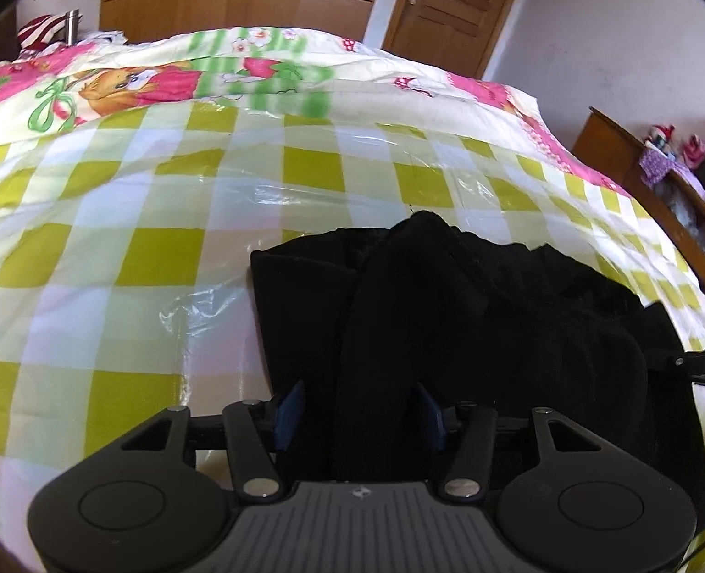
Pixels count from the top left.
**Question:** distance from camera to point column 97, row 114? (in mm) Answer in JSON.
**Answer:** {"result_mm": 309}

**Question:** Which is nearer to the camera, would you say: point column 218, row 197 or point column 258, row 288? Answer in JSON.
**Answer:** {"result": "point column 258, row 288"}

**Question:** is the camera less than 300 millimetres away from point column 270, row 269
Answer in JSON.
**Answer:** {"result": true}

**Question:** Say the depth of point column 475, row 289. (in mm) Answer in JSON.
**Answer:** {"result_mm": 179}

**Question:** is point column 334, row 261 nearer to camera compared to point column 385, row 214
Answer in JSON.
**Answer:** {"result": true}

**Question:** How much distance lies between point column 385, row 214 and point column 334, row 261, point to point? (in mm) Answer in JSON.
**Answer:** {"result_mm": 99}

